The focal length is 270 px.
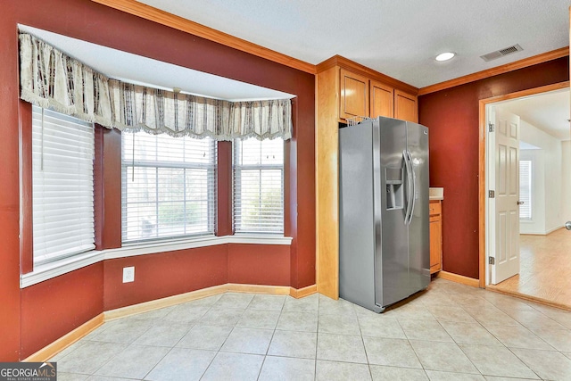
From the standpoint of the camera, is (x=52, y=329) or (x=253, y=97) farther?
(x=253, y=97)

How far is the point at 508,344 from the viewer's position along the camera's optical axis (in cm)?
190

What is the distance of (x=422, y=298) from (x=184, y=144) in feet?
9.50

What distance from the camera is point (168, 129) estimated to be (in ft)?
8.15

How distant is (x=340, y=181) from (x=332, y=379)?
5.54 ft

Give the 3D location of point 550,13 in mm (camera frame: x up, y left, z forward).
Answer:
(1275, -1909, 1922)

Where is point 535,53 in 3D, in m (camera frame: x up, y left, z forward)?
(1.29, -2.34, 2.49)

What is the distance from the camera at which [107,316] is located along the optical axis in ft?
7.39

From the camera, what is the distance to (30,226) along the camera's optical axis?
170cm

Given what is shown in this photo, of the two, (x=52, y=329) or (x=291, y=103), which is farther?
(x=291, y=103)

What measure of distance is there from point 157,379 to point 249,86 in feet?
7.58

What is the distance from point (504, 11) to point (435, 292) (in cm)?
256

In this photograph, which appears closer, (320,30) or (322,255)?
(320,30)

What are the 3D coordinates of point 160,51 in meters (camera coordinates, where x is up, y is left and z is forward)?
(1.03, 0.93, 1.98)

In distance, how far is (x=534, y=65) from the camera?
2.61 metres

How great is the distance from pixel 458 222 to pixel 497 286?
0.76 meters

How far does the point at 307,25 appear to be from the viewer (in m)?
2.08

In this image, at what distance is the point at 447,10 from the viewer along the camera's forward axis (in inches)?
74.4

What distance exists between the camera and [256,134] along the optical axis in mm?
2779

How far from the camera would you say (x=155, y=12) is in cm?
192

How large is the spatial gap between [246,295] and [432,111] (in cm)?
317
